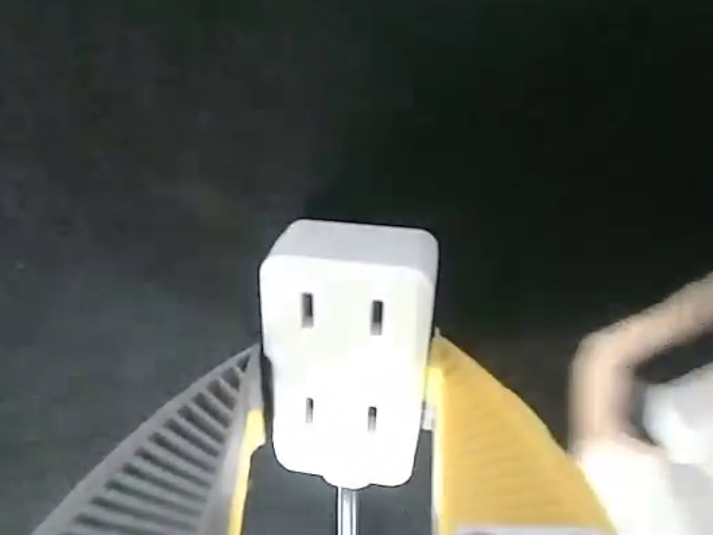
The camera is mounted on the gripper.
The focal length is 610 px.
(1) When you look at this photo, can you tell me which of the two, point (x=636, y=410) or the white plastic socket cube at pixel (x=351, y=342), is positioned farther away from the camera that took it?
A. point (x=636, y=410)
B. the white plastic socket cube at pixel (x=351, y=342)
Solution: A. point (x=636, y=410)
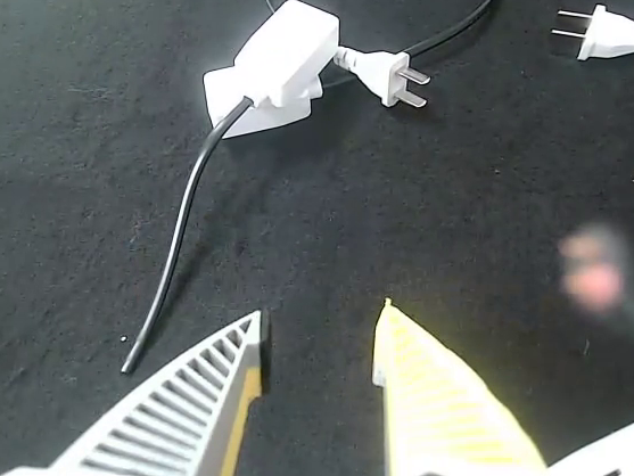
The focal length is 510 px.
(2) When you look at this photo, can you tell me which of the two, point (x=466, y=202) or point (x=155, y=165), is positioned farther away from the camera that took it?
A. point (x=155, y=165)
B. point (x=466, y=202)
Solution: A. point (x=155, y=165)
